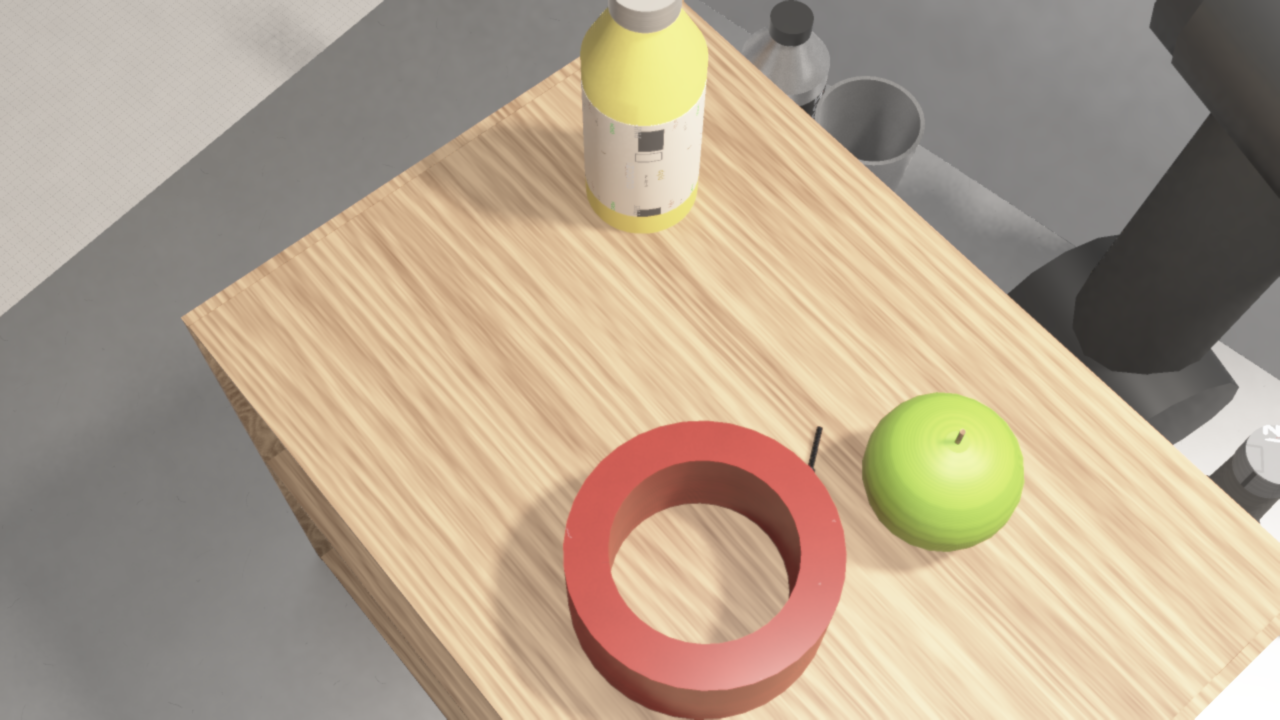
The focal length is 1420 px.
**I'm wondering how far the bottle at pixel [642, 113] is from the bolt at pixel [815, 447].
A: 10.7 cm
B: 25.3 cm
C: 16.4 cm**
C: 16.4 cm

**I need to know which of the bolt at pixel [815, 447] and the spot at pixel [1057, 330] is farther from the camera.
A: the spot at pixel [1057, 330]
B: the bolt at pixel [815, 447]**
A: the spot at pixel [1057, 330]

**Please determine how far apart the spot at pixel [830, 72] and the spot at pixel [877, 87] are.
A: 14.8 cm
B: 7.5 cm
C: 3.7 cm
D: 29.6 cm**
D: 29.6 cm

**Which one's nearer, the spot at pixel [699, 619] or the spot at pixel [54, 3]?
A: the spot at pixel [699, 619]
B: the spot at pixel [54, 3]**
A: the spot at pixel [699, 619]

